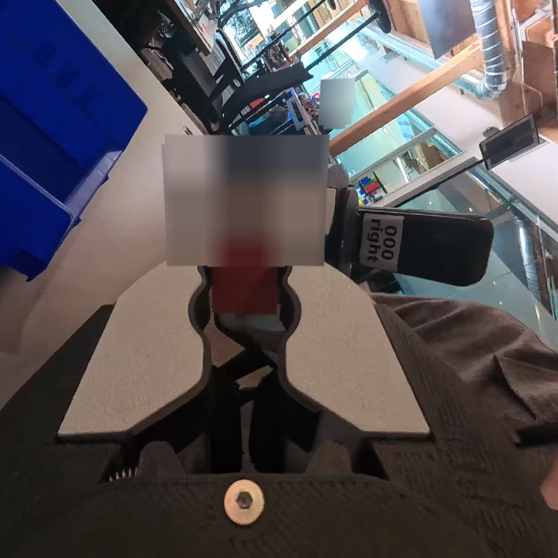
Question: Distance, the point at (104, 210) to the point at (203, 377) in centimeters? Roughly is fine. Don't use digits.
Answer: Thirty-five centimetres.

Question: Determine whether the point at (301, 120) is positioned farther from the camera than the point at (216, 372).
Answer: Yes.

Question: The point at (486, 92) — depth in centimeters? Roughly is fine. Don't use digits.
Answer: Three hundred ninety-six centimetres.

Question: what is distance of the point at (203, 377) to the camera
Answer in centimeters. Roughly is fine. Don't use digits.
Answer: Seven centimetres.

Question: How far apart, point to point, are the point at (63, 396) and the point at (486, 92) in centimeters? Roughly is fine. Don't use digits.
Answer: Five hundred two centimetres.

